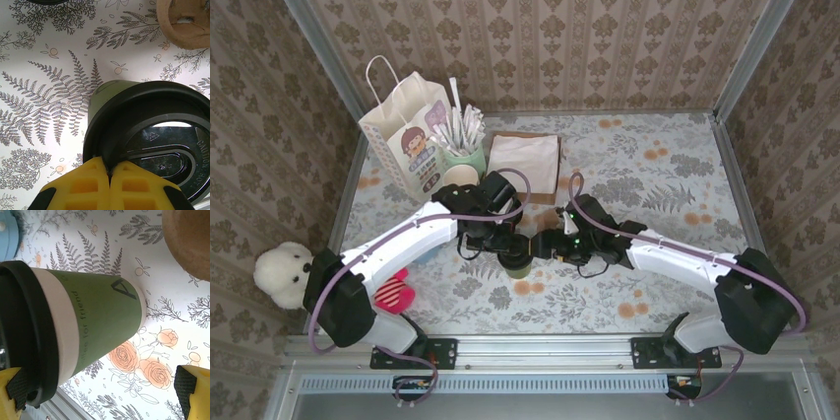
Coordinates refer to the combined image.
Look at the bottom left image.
**How far forward along the tool axis does the cup at x=88, y=311 sit relative to the gripper's fingertips, in inches?**
1.2 in.

**What lateral offset do the fingertips have to make up to be aligned with the cup at x=88, y=311, in inches?**
0.3 in left.

